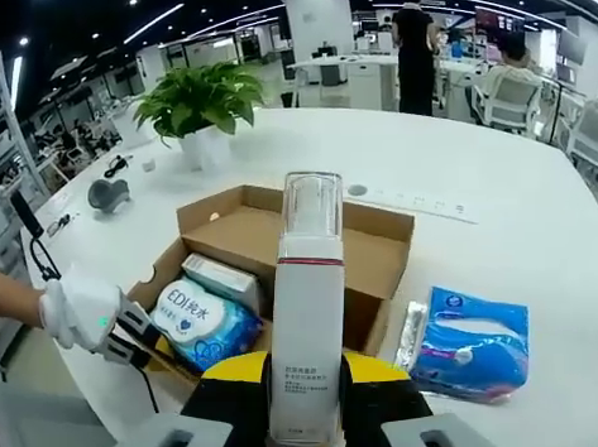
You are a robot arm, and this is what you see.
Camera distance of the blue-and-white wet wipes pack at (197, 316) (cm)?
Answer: Around 28.3 cm
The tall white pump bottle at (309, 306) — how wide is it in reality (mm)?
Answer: Around 27 mm
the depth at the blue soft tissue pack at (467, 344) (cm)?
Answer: Around 20.2 cm
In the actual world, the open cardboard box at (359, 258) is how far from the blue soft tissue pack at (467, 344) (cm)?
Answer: Around 15.9 cm
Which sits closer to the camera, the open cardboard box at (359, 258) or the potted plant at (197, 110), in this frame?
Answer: The open cardboard box
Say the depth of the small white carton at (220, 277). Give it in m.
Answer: Around 0.320 m
